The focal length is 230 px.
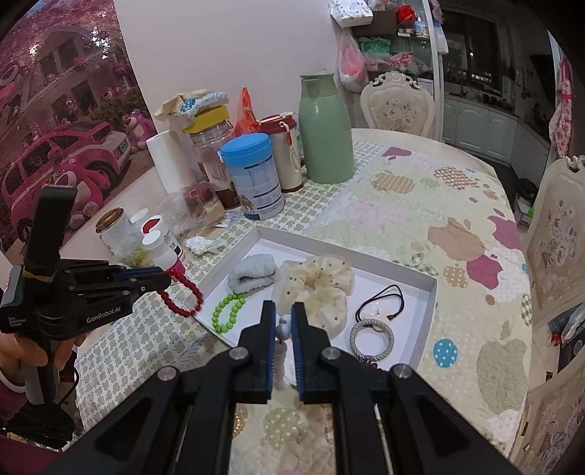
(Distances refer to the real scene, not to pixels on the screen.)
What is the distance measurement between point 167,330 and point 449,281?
0.480m

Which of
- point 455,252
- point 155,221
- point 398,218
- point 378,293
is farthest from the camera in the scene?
point 398,218

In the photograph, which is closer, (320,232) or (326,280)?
(326,280)

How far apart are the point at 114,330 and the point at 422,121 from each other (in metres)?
1.708

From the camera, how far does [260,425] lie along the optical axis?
207 millimetres

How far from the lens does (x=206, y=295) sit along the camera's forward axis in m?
0.369

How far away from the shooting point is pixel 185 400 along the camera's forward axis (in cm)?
5.8

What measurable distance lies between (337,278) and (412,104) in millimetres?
1376

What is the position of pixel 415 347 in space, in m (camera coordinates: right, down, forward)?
(0.164, 0.140, 0.245)

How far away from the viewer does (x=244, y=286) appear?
0.346 m

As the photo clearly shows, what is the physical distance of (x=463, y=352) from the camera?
22.1 centimetres

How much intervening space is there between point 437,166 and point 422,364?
0.578 m

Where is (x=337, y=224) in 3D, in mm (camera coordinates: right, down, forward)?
(90, -26, 456)

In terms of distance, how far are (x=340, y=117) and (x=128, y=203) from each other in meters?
0.552

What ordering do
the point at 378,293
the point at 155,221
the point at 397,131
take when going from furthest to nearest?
the point at 397,131
the point at 155,221
the point at 378,293

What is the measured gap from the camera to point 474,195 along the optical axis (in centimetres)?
45.5

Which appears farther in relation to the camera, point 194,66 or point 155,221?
point 194,66

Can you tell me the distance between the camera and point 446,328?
25.5cm

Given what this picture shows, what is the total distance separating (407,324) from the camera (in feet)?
0.901

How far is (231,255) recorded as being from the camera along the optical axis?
1.330 feet

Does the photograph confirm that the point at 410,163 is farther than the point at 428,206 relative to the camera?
Yes

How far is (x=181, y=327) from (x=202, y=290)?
74mm

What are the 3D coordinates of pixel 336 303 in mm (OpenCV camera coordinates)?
(58, 86, 289)
